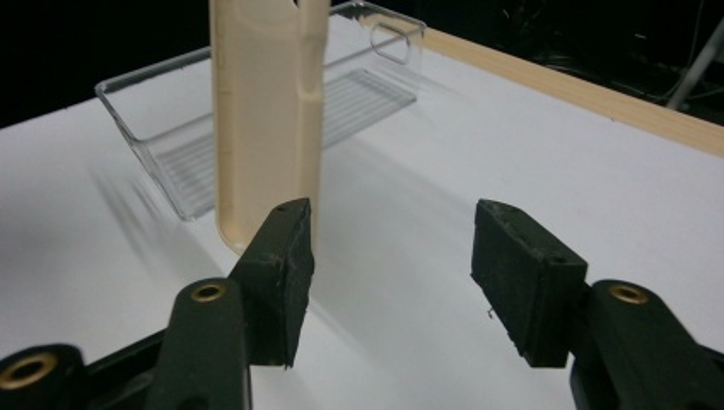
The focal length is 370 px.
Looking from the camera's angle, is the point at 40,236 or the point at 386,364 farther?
the point at 40,236

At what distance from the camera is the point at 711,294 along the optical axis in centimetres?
21.7

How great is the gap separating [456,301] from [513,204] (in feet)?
0.315

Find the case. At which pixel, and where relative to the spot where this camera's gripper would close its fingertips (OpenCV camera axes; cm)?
(263, 110), offset (-5.4, -5.0, 6.0)

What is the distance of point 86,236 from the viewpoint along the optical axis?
0.869 feet

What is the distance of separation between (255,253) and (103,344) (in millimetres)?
196

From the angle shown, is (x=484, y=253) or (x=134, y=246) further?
(x=134, y=246)

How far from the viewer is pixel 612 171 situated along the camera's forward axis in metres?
0.293

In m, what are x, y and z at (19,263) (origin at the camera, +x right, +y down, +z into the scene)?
(-0.232, 0.040, 0.250)

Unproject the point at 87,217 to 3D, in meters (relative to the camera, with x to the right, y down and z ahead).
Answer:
(-0.206, 0.010, 0.278)

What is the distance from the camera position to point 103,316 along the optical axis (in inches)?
8.69

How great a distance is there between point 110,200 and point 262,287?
0.283m

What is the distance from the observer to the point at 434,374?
192mm

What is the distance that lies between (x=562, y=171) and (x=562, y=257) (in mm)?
256

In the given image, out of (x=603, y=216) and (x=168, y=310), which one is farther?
(x=603, y=216)

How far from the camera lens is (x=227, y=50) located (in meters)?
0.181

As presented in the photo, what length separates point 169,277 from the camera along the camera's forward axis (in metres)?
0.239

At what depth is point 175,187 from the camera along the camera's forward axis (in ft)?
0.957

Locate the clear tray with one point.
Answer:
(171,154)
